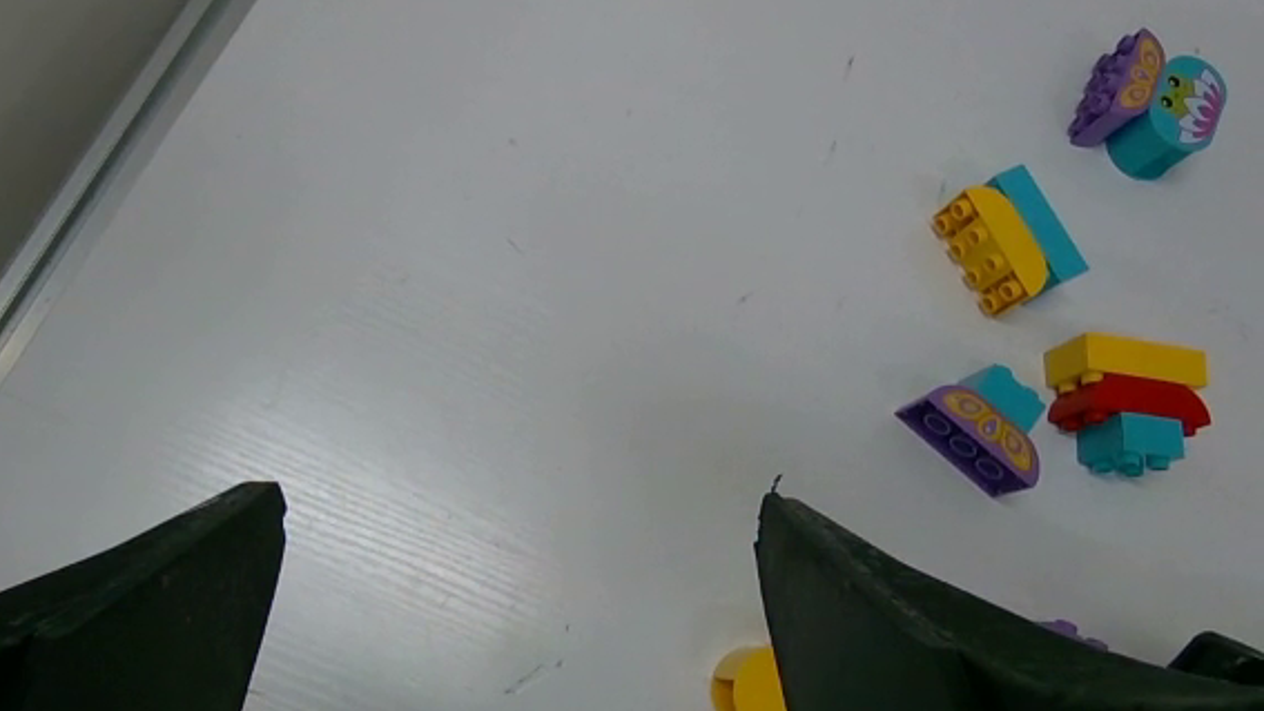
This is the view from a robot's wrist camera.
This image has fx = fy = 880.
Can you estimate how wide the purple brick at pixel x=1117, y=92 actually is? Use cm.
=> 3.5 centimeters
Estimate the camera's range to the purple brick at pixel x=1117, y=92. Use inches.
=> 18.3 inches
